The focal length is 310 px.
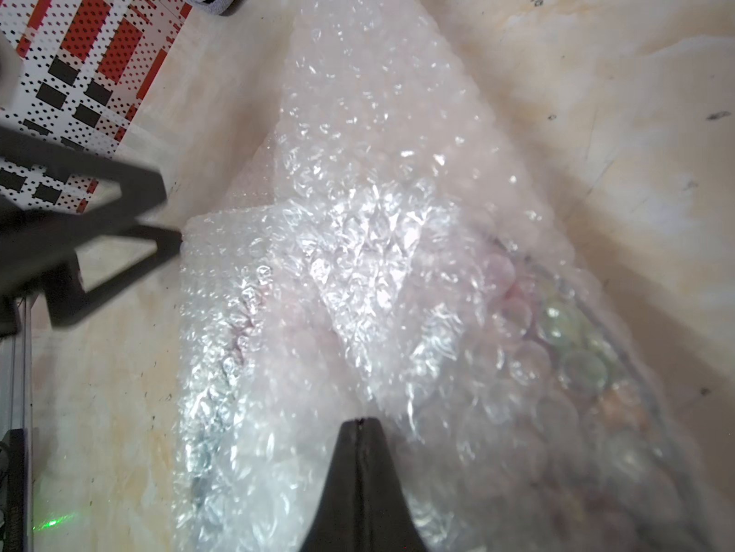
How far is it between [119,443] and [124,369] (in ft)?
0.159

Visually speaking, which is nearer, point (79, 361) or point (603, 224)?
point (603, 224)

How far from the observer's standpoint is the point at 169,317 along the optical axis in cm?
21.1

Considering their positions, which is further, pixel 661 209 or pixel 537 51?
pixel 537 51

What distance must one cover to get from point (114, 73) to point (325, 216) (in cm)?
45.9

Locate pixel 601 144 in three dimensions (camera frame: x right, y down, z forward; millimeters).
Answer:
(75, -39, 101)

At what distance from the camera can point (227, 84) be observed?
0.258m

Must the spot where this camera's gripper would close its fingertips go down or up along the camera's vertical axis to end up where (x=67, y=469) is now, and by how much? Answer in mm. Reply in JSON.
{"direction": "down", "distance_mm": 92}

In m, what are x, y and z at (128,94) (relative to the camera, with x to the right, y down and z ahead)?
(-0.320, -0.227, 0.397)

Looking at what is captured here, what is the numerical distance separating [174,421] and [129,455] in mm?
53

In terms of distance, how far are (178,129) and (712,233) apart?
362 mm

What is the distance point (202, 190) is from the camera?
231 millimetres

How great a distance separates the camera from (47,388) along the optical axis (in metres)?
0.297

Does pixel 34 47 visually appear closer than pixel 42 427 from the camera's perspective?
No

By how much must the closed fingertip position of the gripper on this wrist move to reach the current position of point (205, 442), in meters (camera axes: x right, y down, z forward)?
(-0.077, 0.027, 0.055)

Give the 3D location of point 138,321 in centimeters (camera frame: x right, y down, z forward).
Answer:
(-18.0, 3.3, 23.5)

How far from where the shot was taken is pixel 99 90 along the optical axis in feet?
1.235

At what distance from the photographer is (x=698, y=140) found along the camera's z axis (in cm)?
9.0

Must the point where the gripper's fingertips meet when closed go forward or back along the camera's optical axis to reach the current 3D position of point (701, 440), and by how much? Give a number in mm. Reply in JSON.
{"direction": "back", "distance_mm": 20}

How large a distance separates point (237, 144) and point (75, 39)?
0.323m

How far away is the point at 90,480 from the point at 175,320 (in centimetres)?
12.6

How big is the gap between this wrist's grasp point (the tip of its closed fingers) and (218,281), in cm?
12.2

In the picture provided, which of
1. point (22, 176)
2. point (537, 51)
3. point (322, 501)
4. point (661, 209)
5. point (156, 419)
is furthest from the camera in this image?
point (22, 176)

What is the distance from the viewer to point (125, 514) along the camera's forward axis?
183 millimetres

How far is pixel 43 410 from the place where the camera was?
0.289 metres

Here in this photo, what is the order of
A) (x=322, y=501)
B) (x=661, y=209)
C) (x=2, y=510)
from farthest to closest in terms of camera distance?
(x=2, y=510)
(x=661, y=209)
(x=322, y=501)

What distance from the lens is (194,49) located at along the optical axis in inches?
12.82
